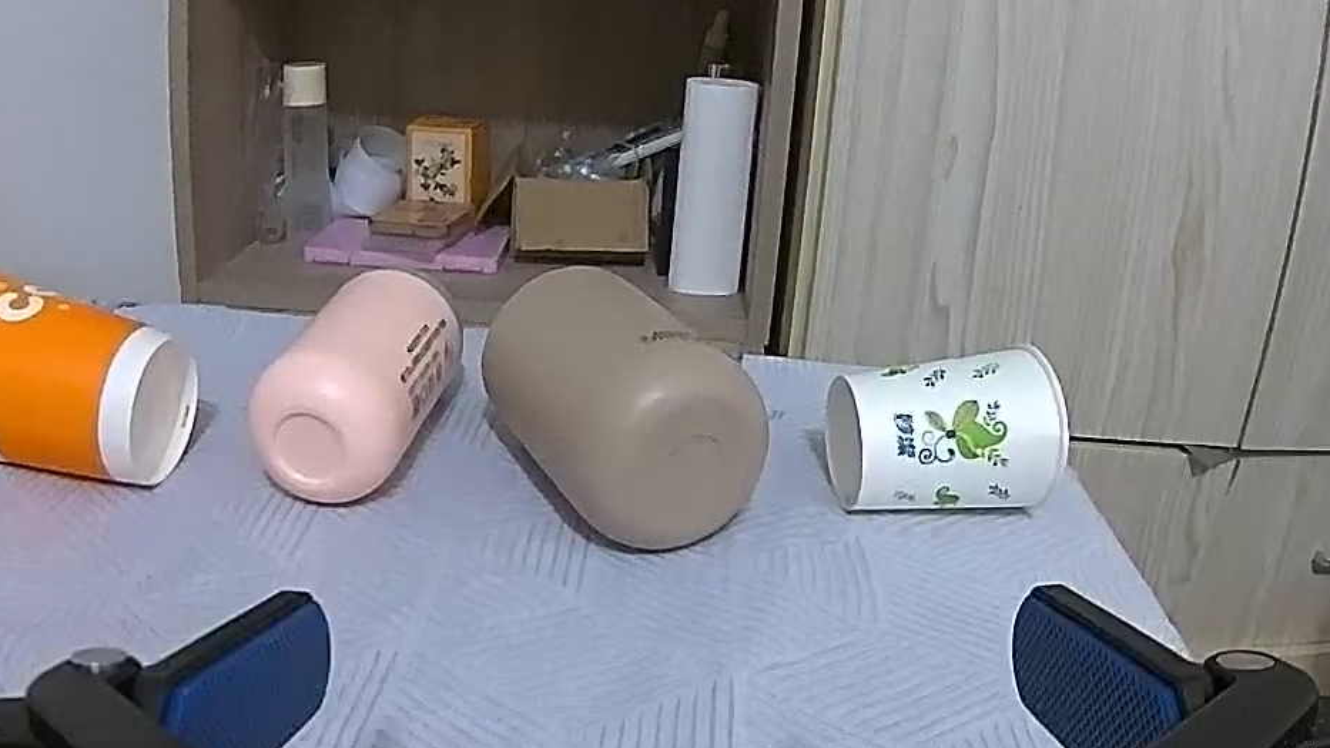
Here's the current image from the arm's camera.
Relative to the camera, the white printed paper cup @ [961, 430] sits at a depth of 386 mm.
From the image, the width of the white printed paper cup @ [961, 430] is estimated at 57 mm.
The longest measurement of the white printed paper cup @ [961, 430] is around 96 mm.
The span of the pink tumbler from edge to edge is 57 mm.
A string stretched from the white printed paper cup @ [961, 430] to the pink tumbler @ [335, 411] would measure 228 mm.
